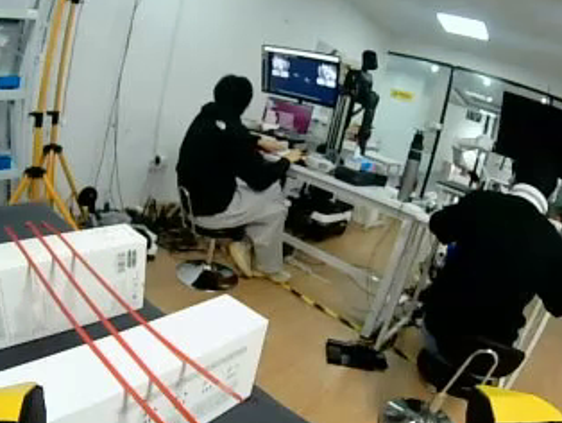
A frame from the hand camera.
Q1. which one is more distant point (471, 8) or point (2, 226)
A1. Point (471, 8).

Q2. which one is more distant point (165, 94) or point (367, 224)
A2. Point (367, 224).

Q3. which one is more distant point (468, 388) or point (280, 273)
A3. Point (280, 273).

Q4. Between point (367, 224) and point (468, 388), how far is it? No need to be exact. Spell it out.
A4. Three hundred three centimetres.

